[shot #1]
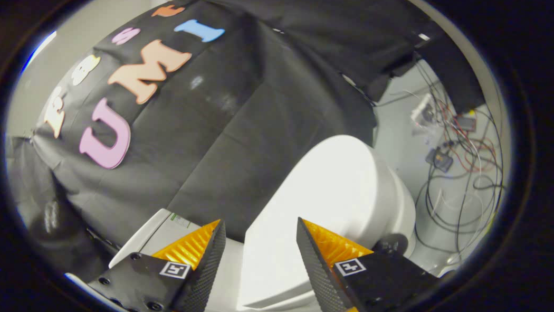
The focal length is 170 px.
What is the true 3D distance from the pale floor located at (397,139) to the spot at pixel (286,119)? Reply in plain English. Around 51.6 centimeters.
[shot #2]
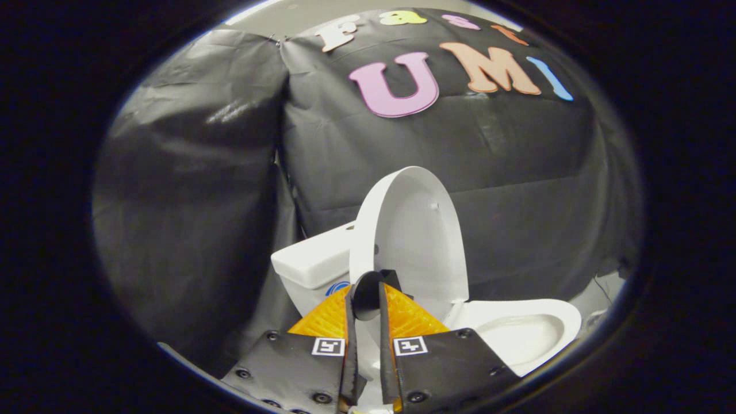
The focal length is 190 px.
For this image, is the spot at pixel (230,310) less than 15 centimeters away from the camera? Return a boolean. False
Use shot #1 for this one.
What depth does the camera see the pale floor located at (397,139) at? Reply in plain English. 63.1 centimeters from the camera.
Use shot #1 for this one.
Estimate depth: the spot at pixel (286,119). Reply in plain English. Around 74.4 centimeters.
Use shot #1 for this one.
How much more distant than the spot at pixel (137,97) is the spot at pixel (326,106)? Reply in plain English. 30.3 centimeters more distance.
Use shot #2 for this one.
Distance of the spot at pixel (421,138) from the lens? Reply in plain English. It's 53.4 centimeters away.
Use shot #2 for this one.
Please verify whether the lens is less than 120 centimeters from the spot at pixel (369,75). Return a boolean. True
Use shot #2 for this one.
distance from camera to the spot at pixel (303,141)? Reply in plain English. That's 62.6 centimeters.
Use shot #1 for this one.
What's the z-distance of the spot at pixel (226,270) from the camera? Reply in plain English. 31.0 centimeters.
